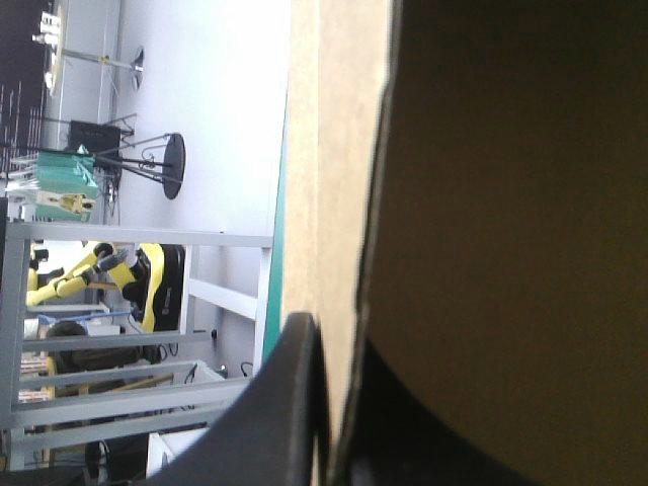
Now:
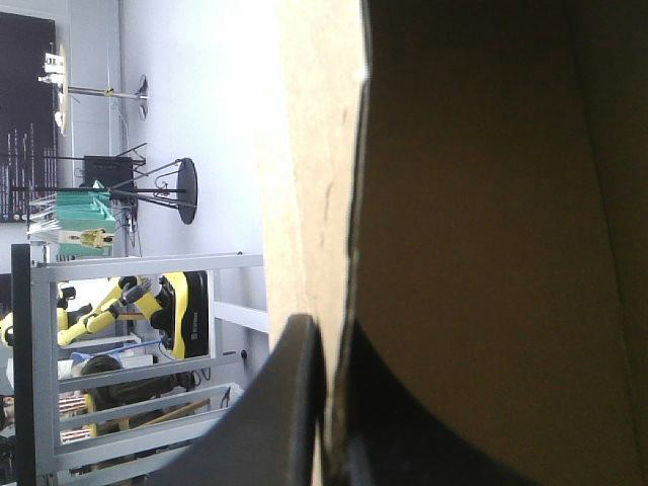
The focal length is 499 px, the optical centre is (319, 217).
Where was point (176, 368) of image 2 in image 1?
[143, 340]
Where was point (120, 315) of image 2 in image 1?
[92, 283]
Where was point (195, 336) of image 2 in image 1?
[166, 311]
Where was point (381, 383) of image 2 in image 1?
on the gripper
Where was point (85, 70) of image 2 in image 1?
[81, 34]
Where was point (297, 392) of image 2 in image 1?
on the gripper
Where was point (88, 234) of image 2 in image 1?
[68, 198]
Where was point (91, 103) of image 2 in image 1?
[84, 68]
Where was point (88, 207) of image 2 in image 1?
[71, 170]
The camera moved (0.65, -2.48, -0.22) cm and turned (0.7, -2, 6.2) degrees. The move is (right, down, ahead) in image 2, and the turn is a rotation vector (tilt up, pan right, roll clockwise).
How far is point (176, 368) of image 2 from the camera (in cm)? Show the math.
Match in image 1: (143, 340)
Lens distortion: small
With the camera's turn undone = (143, 340) rotated by (-0.7, 2, -6.2) degrees = (176, 362)
Parallax in y = 362 - 368 = -6 px, too small to triangulate
Depth ~ 304.1 cm
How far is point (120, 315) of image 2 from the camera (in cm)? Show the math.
Match in image 1: (92, 283)
Lens distortion: small
With the camera's turn undone = (92, 283) rotated by (-0.7, 2, -6.2) degrees = (121, 311)
Parallax in y = 311 - 315 = -4 px, too small to triangulate
Depth ~ 353.0 cm
